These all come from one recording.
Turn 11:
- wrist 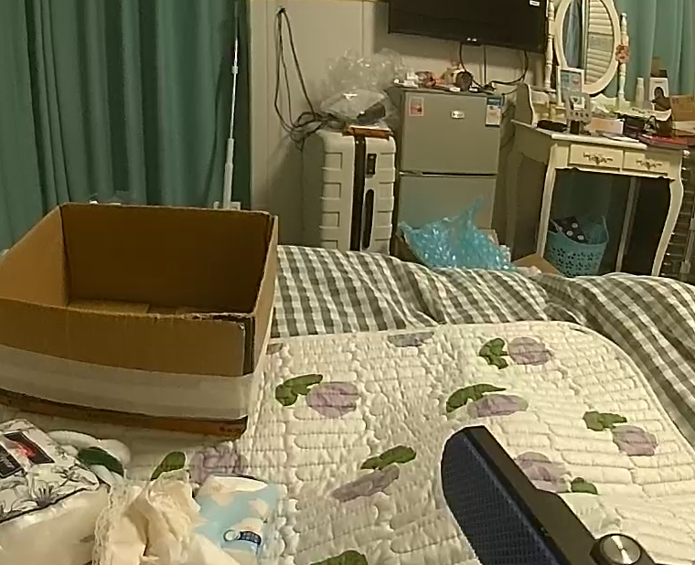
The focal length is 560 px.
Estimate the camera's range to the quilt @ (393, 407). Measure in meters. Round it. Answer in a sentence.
The camera sees the quilt @ (393, 407) at a depth of 0.5 m.
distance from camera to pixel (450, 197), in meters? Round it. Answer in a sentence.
In camera coordinates, pixel (450, 197) has a depth of 2.1 m.
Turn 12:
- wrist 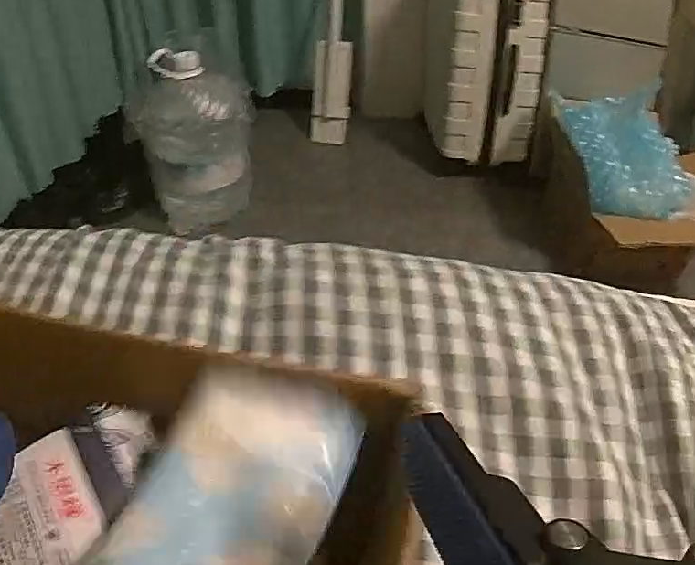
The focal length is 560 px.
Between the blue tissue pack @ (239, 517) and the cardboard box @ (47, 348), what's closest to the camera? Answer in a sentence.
Of the blue tissue pack @ (239, 517) and the cardboard box @ (47, 348), the shallower in depth is the blue tissue pack.
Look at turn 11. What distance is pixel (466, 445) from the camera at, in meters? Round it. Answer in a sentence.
The distance between the lens and pixel (466, 445) is 0.1 m.
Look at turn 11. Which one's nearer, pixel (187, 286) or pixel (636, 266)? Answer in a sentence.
Of pixel (187, 286) and pixel (636, 266), the shallower in depth is pixel (187, 286).
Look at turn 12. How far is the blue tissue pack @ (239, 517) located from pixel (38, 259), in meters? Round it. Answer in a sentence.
A straight line from the blue tissue pack @ (239, 517) to pixel (38, 259) would be 0.3 m long.
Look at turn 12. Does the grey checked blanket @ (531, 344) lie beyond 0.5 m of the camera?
No
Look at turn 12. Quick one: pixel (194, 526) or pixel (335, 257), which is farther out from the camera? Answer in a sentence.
Comparing pixel (335, 257) with pixel (194, 526), the object at greater depth is pixel (335, 257).
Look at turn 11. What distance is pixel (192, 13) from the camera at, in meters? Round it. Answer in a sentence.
Judging by eye, pixel (192, 13) is 2.1 m from the camera.
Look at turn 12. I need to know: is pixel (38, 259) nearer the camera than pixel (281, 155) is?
Yes
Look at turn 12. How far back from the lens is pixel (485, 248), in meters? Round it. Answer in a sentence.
Relative to the camera, pixel (485, 248) sits at a depth of 1.5 m.
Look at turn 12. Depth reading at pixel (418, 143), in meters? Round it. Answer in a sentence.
The distance from the camera to pixel (418, 143) is 1.9 m.
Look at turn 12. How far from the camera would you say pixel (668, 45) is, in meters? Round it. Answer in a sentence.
Pixel (668, 45) appears at a camera distance of 1.5 m.
